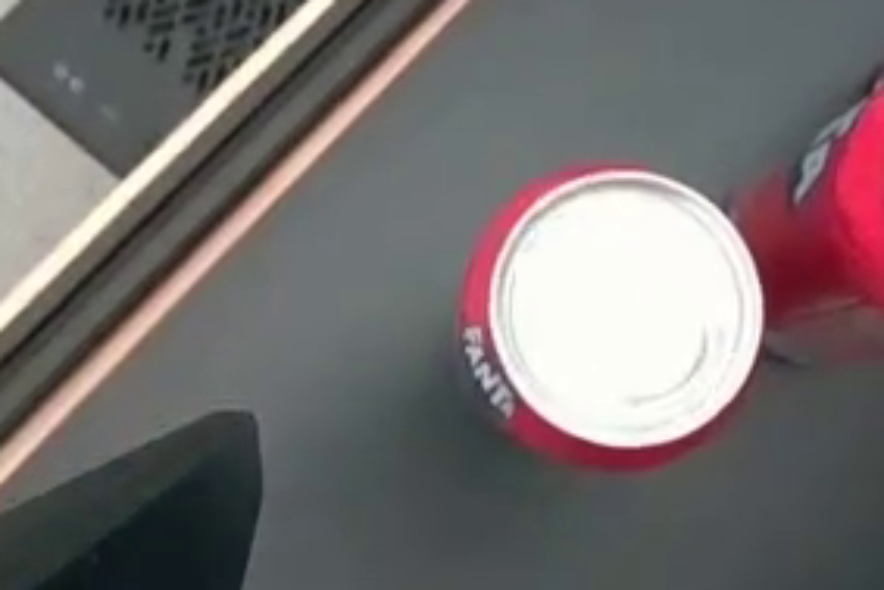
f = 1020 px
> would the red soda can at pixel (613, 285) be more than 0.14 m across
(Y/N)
N
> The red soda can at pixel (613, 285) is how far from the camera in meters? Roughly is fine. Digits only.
0.20
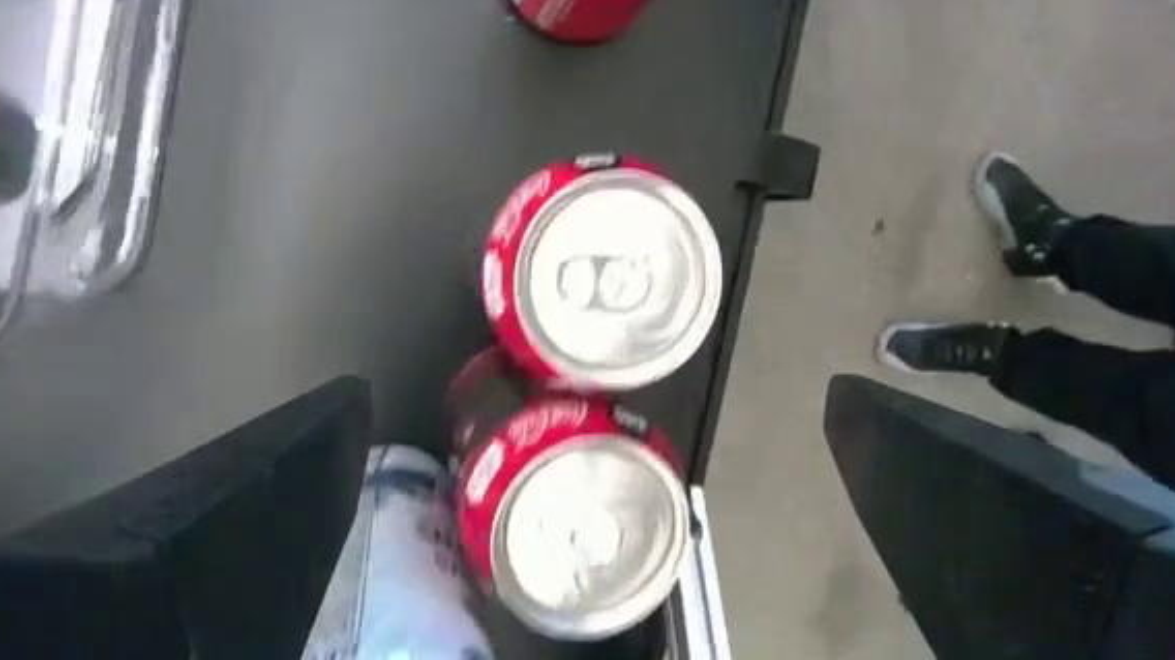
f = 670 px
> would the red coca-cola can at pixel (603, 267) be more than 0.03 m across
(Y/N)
Y
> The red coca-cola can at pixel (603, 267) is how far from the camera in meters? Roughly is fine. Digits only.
0.17
